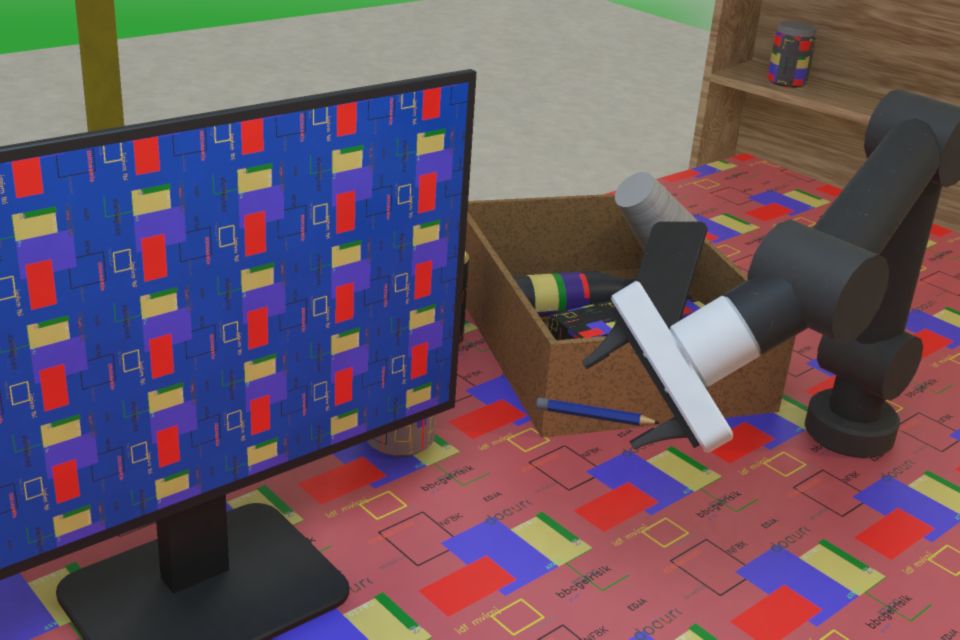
(1) Q: distance between the monitor at <220, 340> and the pencil at <593, 412>, in centimetres? Leave out the unit.
Solution: 31.4
(2) In this image, is the monitor at <220, 340> over 68 cm away from the camera? Reply YES or NO.
Solution: YES
(3) Of the phone at <671, 265> and the point at <101, 636>, which sits deeper in the scene?
Solution: phone at <671, 265>
(4) Please compute the straight-line distance between the phone at <671, 265> and the point at <666, 305>. In centimetres, please. Leave out the unit.
Solution: 5.6
(5) Report the depth value at the point at <390, 174>. In centimetres, please. Leave out the unit.
Solution: 97.4
(6) Estimate depth: the pencil at <593, 412>. In centimetres, please. Leave out the unit.
Solution: 97.8
(7) What's the distance to the point at <71, 562> from the camera position, in centimetres? Leave out the unit.
Solution: 106.5
(8) Given the point at <666, 305> and the point at <258, 131>, return the one closer to the camera.
Solution: point at <258, 131>
